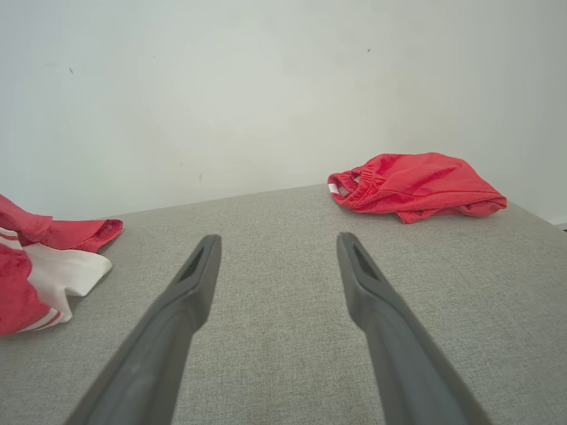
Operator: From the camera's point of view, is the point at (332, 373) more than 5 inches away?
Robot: yes
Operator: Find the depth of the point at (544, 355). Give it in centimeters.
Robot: Roughly 17.9 centimeters.
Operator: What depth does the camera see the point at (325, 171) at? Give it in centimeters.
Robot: Around 67.1 centimeters.
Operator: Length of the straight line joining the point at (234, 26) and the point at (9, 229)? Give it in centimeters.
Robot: approx 49.5 centimeters
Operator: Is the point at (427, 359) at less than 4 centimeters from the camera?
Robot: no
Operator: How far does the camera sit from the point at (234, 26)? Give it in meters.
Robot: 0.558 meters from the camera.
